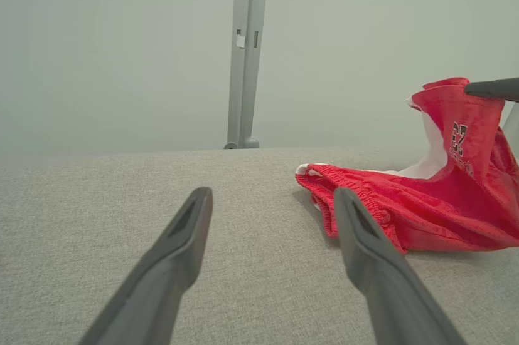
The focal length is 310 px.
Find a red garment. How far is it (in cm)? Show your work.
Location: (452, 210)
Opposite edges: (307, 188), (514, 158)
Span in pixels = sqrt((514 - 307)^2 + (188 - 158)^2) = 209 px
Real span ≈ 18.7 cm
Depth = focal length * real span / span in pixels = 310 * 18.7 / 209 = 27.7 cm
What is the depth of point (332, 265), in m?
0.26
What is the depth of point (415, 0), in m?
0.75
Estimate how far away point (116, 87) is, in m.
0.64
